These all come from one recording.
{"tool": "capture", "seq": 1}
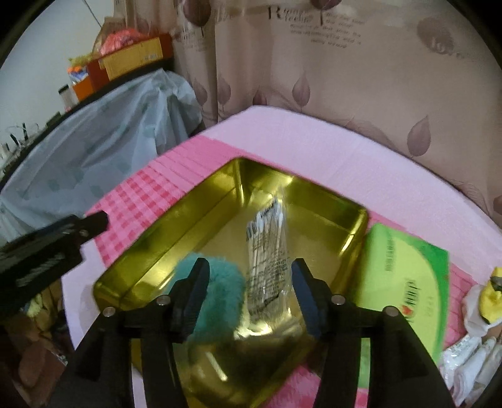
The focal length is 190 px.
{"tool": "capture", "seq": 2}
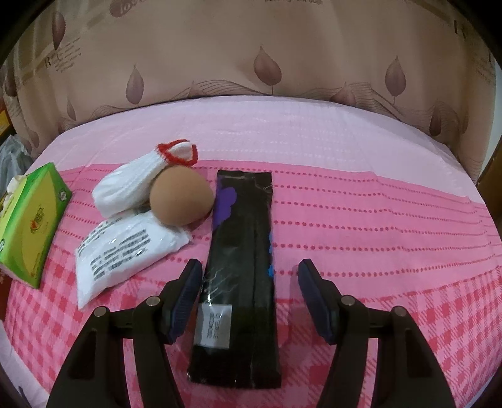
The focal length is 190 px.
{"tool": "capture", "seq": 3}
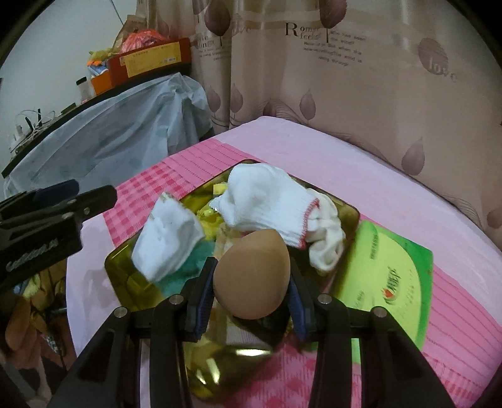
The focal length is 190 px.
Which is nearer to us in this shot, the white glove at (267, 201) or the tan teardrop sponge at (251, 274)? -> The tan teardrop sponge.
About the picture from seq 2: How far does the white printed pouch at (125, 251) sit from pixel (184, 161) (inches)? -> Roughly 3.0 in.
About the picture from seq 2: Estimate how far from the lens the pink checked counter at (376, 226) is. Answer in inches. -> Roughly 5.5 in.
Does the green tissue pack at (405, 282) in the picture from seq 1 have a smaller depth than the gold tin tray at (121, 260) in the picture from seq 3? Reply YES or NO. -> YES.
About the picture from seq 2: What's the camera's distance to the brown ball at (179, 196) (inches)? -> Roughly 4.6 in.
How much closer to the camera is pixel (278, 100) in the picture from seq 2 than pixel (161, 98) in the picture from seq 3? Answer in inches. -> 12.0 in.
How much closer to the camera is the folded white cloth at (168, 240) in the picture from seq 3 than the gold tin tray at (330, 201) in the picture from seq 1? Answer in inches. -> 1.3 in.
